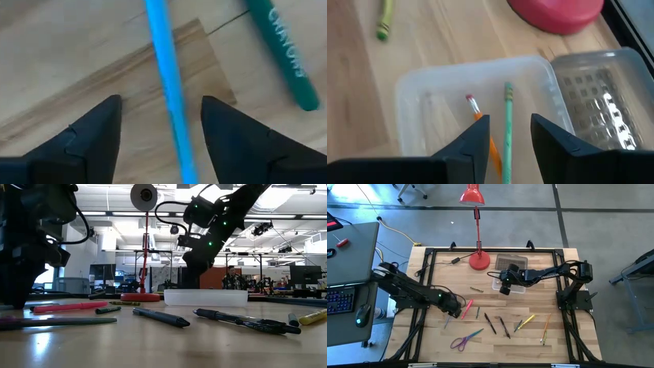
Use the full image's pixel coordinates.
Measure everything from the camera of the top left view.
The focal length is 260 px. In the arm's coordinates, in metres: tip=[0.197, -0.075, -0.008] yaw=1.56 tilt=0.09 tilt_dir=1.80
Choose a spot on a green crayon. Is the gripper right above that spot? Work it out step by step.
Green crayon: pixel (275, 39)
Spot straight below the gripper: (165, 109)
Gap right in the picture ≈ 0.040 m
Gap up in the picture ≈ 0.031 m
Picture right, in the arm's axes = (cos(yaw), sin(yaw)) = (cos(1.56), sin(1.56)) = (0.011, 1.000)
Picture up, in the arm's axes = (-sin(yaw), cos(yaw)) = (-1.000, 0.011)
Move = gap right * picture right + gap up * picture up = 0.040 * (0.011, 1.000) + 0.031 * (-1.000, 0.011) = (-0.031, 0.040) m
Target = tip + move = (0.197, -0.075) + (-0.031, 0.040) = (0.166, -0.035) m
Distance to move = sqrt((-0.031)^2 + 0.040^2) = 0.051 m
Lined up (within 0.02 m)? 0.051 >= 0.02, so no
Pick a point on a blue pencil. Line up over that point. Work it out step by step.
Blue pencil: pixel (162, 62)
Spot straight below the gripper: (165, 109)
Gap right in the picture ≈ -0.002 m
Gap up in the picture ≈ 0.023 m
Picture right, in the arm's axes = (cos(yaw), sin(yaw)) = (cos(1.56), sin(1.56)) = (0.011, 1.000)
Picture up, in the arm's axes = (-sin(yaw), cos(yaw)) = (-1.000, 0.011)
Move = gap right * picture right + gap up * picture up = -0.002 * (0.011, 1.000) + 0.023 * (-1.000, 0.011) = (-0.023, -0.002) m
Target = tip + move = (0.197, -0.075) + (-0.023, -0.002) = (0.174, -0.077) m
Distance to move = sqrt((-0.023)^2 + (-0.002)^2) = 0.023 m
Lined up already (within 0.02 m)? 0.023 >= 0.02, so no
